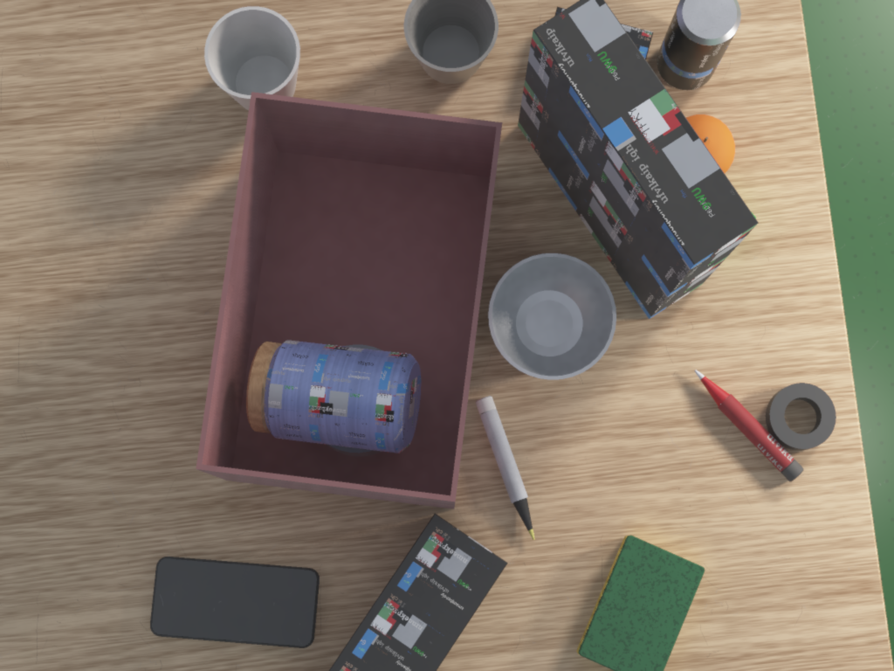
1. Between the sponge at (640, 608) and the bowl at (552, 316), how far is it? Use a full sentence.
Between the bowl at (552, 316) and the sponge at (640, 608), the distance is 0.9 feet.
2. Report the depth value at the sponge at (640, 608). Use a full sentence.
The photo places the sponge at (640, 608) at a depth of 4.4 feet.
3. I need to know: is the bowl at (552, 316) over 2.9 feet from the camera? True or false?
True.
4. What is the depth value of the cup at (253, 54)? Use a full sentence.
From the viewpoint of this photo, the cup at (253, 54) is 4.7 feet away.
